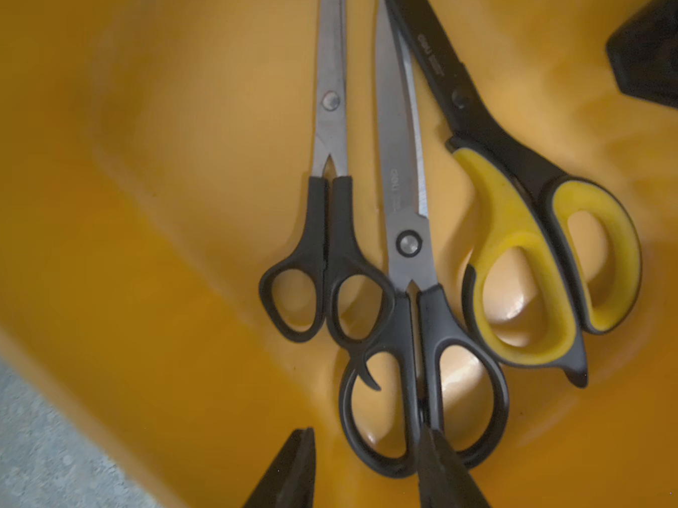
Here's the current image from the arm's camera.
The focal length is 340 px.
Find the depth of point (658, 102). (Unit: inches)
3.5

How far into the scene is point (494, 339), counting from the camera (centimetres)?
12.7

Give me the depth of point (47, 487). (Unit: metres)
0.180

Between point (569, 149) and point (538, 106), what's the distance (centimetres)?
1.9

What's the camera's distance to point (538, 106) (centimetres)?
11.8

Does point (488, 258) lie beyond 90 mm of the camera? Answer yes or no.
Yes

